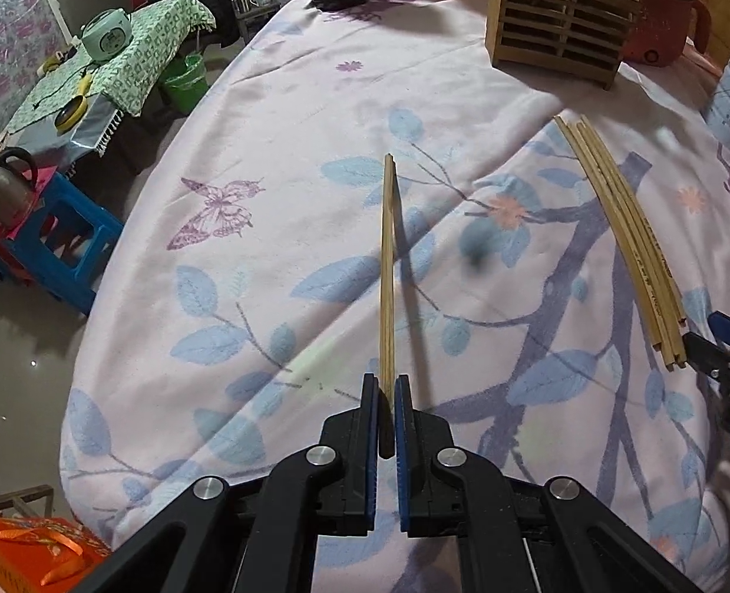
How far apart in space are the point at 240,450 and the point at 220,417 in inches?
0.81

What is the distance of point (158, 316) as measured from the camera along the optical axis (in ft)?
0.654

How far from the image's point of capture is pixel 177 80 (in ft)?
4.275

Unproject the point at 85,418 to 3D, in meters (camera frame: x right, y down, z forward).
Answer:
(-0.176, 0.075, 0.167)

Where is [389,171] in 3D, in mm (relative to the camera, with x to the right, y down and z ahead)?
(16, -84, 234)

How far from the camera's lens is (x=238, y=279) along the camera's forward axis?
209 millimetres

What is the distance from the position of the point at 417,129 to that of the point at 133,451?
29.0cm

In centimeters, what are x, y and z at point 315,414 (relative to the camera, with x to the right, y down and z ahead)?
(-2.5, 5.8, 17.3)

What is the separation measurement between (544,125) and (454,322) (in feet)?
0.663

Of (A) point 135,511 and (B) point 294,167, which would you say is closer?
(A) point 135,511

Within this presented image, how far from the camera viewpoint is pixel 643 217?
0.207 m

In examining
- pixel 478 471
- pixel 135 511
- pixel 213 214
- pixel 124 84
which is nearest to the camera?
pixel 478 471

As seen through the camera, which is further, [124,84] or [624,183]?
[124,84]

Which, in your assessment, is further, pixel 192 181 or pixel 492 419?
pixel 192 181

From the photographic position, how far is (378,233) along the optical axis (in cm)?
21.6

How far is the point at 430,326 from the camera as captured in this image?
189mm

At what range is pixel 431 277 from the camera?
0.201 metres

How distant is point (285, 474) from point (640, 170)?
13.12 inches

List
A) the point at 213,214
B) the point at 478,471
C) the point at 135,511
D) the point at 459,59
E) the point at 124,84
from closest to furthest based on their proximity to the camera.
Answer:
the point at 478,471, the point at 135,511, the point at 213,214, the point at 459,59, the point at 124,84

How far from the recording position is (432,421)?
95mm

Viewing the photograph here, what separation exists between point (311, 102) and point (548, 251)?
0.226 meters

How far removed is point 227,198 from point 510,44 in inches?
11.77

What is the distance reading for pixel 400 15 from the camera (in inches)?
14.24
